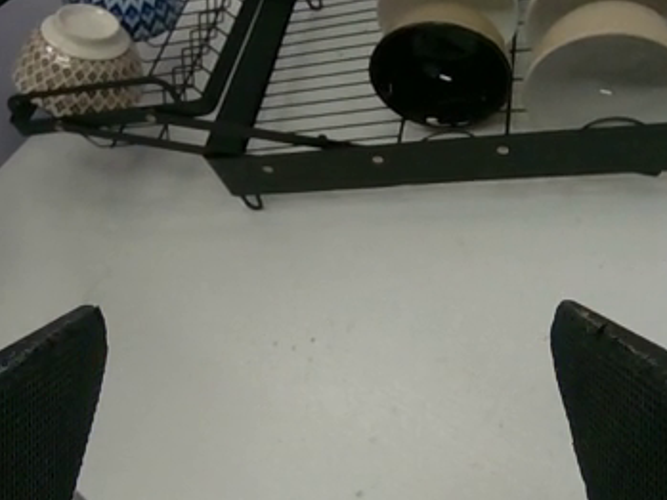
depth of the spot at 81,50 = 615 millimetres
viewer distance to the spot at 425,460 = 485 millimetres
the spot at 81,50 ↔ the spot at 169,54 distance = 245 millimetres
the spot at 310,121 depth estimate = 694 millimetres
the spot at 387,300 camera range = 563 millimetres
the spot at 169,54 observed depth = 852 millimetres
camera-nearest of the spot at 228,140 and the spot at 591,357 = the spot at 591,357
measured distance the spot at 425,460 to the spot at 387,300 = 125 millimetres
